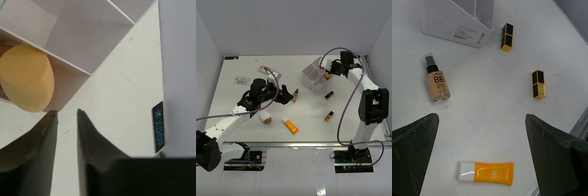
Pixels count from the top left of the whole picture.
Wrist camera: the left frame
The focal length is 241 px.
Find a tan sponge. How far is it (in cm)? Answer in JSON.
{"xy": [26, 77], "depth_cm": 17.5}
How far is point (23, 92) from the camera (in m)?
0.177
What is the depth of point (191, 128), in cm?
43.5
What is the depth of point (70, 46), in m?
0.239
